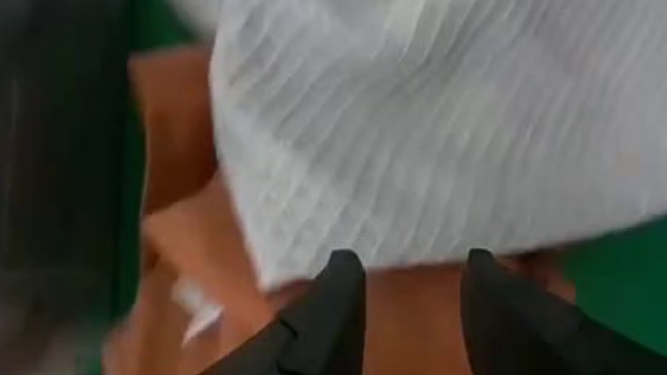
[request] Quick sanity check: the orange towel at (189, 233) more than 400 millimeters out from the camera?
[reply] No
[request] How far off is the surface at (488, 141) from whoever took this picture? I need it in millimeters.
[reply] 191 millimeters
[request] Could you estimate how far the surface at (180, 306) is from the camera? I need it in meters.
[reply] 0.181 meters
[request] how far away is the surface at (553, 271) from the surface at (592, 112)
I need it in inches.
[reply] 2.7 inches
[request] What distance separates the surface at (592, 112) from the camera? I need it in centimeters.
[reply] 20.9 centimeters
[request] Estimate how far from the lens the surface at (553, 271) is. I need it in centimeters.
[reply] 20.8 centimeters
